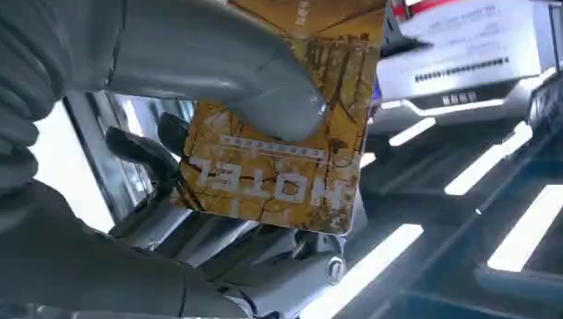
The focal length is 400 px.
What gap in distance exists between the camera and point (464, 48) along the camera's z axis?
696.1 cm

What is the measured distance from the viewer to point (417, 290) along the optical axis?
8.415 feet

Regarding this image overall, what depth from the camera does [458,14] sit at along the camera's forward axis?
6.826 m

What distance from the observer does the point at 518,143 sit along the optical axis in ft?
14.617

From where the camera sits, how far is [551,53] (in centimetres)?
605.9

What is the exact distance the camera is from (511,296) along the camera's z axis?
2.414 metres

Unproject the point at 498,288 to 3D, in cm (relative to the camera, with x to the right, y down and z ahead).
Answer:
(141.8, 84.4, 246.9)

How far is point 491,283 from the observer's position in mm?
2503

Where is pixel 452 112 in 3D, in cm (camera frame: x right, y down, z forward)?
(331.0, -90.9, 751.4)

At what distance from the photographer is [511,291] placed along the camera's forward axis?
2.401 meters

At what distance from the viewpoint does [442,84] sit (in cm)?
749.9
